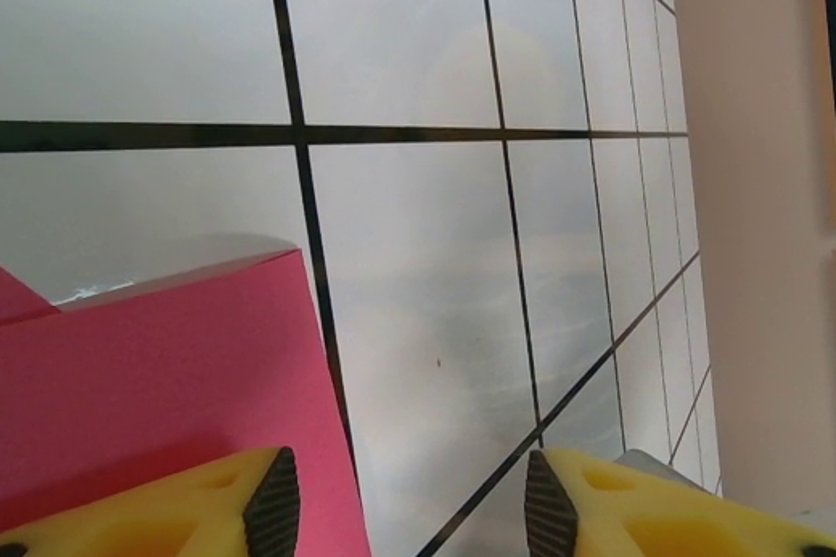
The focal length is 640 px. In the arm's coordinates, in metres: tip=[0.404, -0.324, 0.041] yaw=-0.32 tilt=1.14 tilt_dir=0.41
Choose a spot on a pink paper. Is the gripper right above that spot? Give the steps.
Pink paper: at (100, 403)
Where the gripper would land: (259, 460)
Error right in the picture ≈ -0.031 m
Error up in the picture ≈ 0.011 m
Picture right, in the arm's axes = (cos(yaw), sin(yaw)) = (cos(-0.32), sin(-0.32)) = (0.949, -0.315)
Picture up, in the arm's axes = (-sin(yaw), cos(yaw)) = (0.315, 0.949)
Move = error right · picture right + error up · picture up = -0.031 · (0.949, -0.315) + 0.011 · (0.315, 0.949) = (-0.026, 0.020) m
Target = tip + move = (0.404, -0.324) + (-0.026, 0.020) = (0.378, -0.304) m
Distance to move = √((-0.026)² + 0.020²) = 0.033 m
Lined up (within 0.02 m)? 0.033 ≥ 0.02, so no
